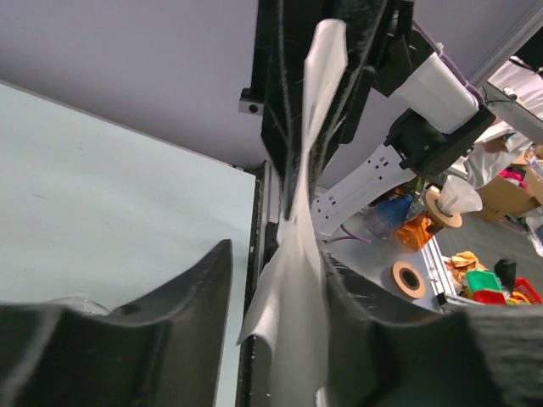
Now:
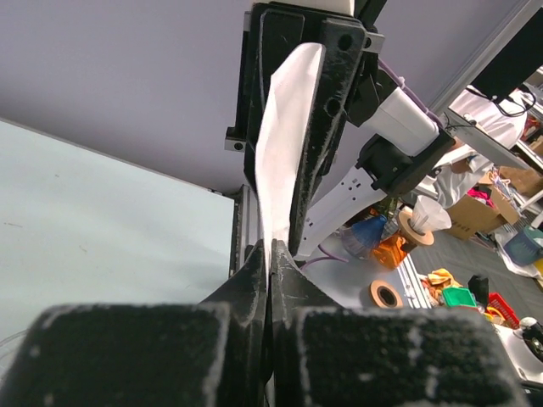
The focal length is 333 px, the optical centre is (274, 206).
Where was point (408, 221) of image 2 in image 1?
[435, 202]
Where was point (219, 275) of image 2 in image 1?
[238, 252]
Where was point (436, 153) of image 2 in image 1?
[475, 131]
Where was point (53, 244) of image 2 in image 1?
[78, 216]
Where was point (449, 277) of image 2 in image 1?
[474, 260]
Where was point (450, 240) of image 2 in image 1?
[477, 222]
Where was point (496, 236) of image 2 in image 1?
[527, 220]
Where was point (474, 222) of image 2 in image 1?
[505, 204]
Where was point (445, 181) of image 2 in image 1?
[477, 160]
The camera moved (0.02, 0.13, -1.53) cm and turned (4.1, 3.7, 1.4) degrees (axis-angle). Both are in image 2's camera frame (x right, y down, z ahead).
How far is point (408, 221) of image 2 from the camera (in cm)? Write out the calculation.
In image 1: (435, 202)
Lens distortion: small
Corrected for the turn = (435, 202) rotated by (-4.1, -3.7, -1.4) degrees = (410, 222)
Parallax in x = 410 − 408 = 2 px, too small to triangulate
Estimated depth ≈ 91.3 cm
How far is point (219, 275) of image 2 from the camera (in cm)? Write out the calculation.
In image 1: (238, 252)
Lens distortion: small
Corrected for the turn = (238, 252) rotated by (-4.1, -3.7, -1.4) degrees = (217, 278)
Parallax in y = 278 − 275 = 3 px, too small to triangulate
Estimated depth ≈ 67.8 cm
